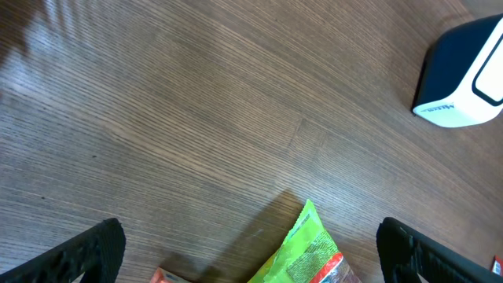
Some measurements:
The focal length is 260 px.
Question: Give me the side offset to the green packet near (308, 260), measured from the fingertips. Give it in millimeters. Answer in JSON. Positive means left.
Answer: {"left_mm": -57}

Question: How far vertically does the green packet near (308, 260) sit from the gripper's forward line, in the gripper's own frame (millimeters)? Answer in JSON. Positive means up.
Answer: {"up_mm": -147}

Question: How far does the arm still need to advance before the fingertips are even with the green packet near (308, 260) (millimeters)? Answer in JSON.
Answer: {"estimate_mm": 106}

